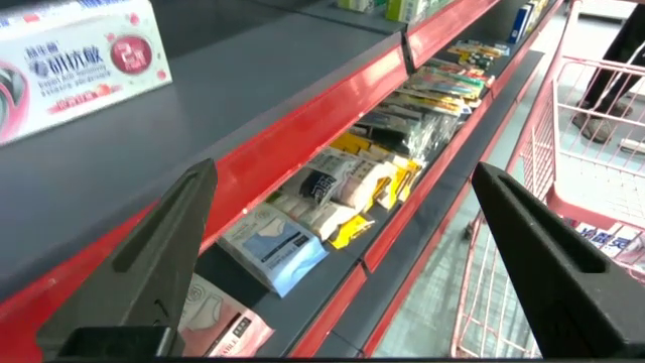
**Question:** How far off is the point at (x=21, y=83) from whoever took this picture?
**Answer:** Depth: 19.9 centimetres.

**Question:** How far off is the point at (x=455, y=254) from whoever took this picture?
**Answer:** Depth: 123.3 centimetres.

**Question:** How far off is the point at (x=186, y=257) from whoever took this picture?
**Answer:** Depth: 10.1 centimetres.

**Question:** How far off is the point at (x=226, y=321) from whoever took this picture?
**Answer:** Depth: 50.7 centimetres.

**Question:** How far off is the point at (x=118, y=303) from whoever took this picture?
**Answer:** Depth: 7.1 centimetres.

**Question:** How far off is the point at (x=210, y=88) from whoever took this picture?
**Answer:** Depth: 26.0 centimetres.

